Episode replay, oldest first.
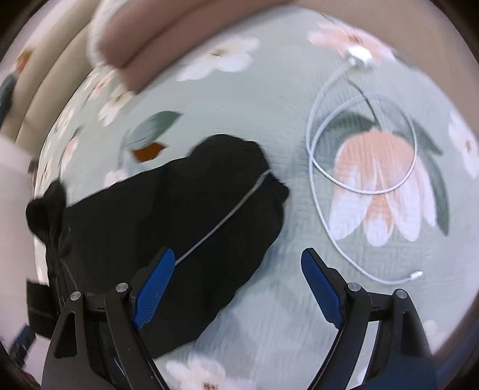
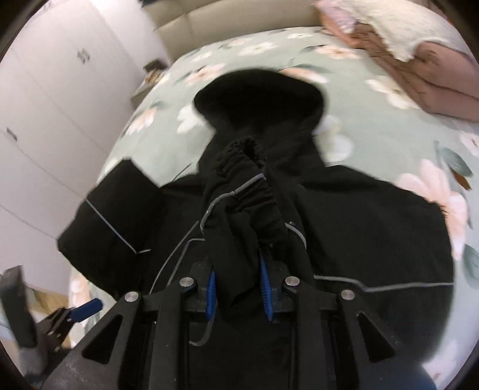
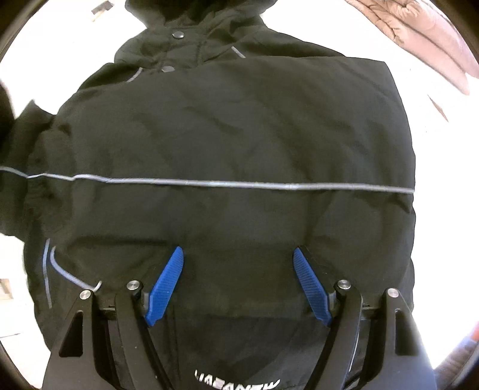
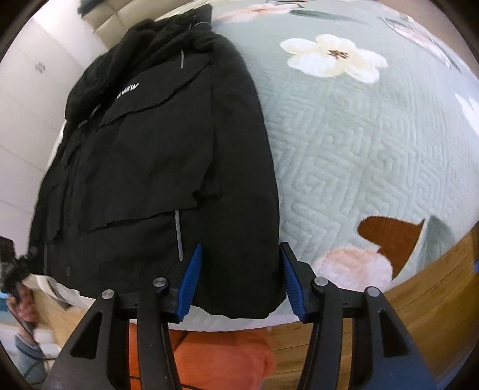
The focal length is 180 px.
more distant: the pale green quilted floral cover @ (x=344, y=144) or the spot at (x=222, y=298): pale green quilted floral cover @ (x=344, y=144)
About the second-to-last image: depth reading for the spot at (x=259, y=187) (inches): 5.6
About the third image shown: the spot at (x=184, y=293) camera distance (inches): 5.2
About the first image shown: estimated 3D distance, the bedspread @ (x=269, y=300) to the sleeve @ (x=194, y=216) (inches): 5.7
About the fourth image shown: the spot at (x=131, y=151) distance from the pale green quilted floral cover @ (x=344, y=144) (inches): 8.2
